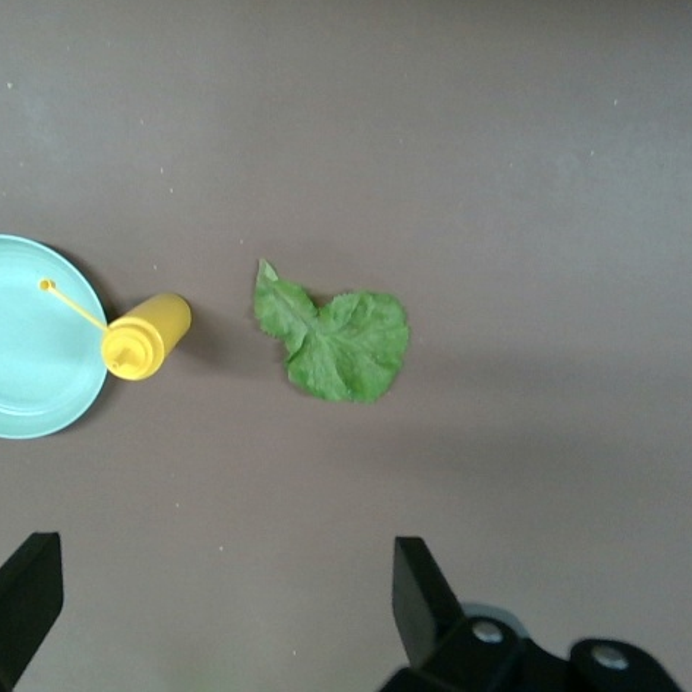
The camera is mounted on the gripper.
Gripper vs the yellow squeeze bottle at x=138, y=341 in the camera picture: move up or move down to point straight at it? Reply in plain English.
Move up in the image.
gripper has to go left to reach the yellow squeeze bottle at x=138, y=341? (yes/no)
yes
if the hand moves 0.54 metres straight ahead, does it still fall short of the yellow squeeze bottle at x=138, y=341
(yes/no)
no
